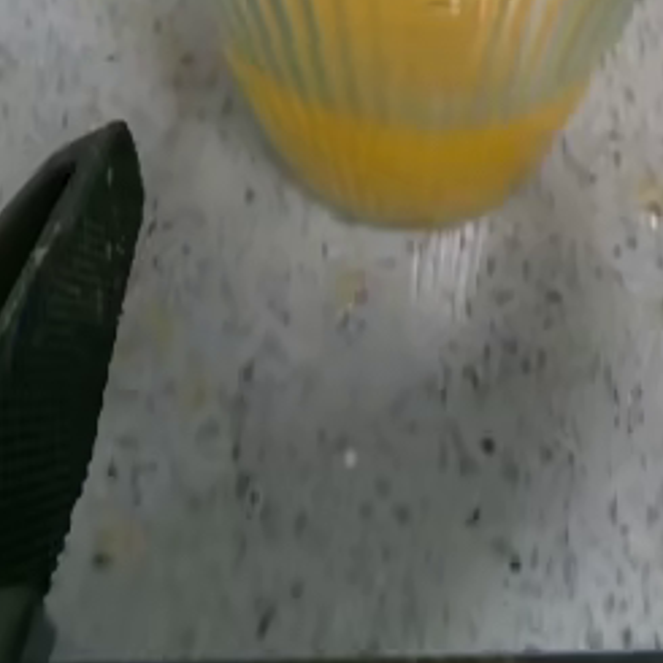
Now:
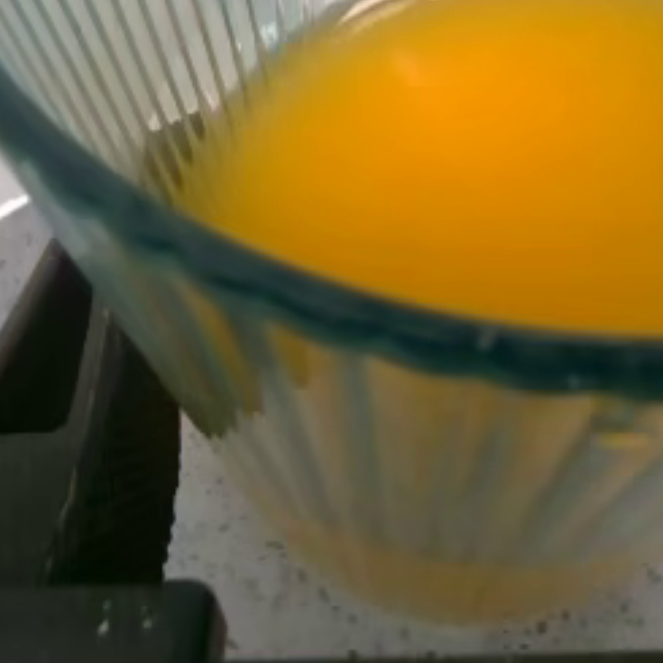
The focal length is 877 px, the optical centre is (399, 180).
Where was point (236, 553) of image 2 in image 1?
[128, 83]
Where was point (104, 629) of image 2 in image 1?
on the gripper
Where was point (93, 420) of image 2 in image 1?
on the gripper
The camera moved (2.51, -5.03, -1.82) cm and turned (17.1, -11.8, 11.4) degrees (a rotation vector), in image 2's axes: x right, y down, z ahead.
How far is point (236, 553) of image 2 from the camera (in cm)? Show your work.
Match in image 1: (128, 83)
Lens distortion: small
Without the rotation = (128, 83) rotated by (-17.1, 11.8, -11.4) degrees = (326, 382)
Parallax in y = 382 − 553 = -171 px
Pixels from centre = 382 − 180 = 202 px
Depth = (focal length × move down − pixels from centre × move ahead) ÷ parallax = (877 × (-5.03) − 202 × (-1.82)) ÷ (-171) = (-4411.31 − (-367.64)) ÷ (-171) = -4043.67 ÷ (-171) = 23.6 cm
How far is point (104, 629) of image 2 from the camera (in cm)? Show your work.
Match in image 1: it moves with the camera, so can't triangulate
Depth by eye ≈ 5.9 cm
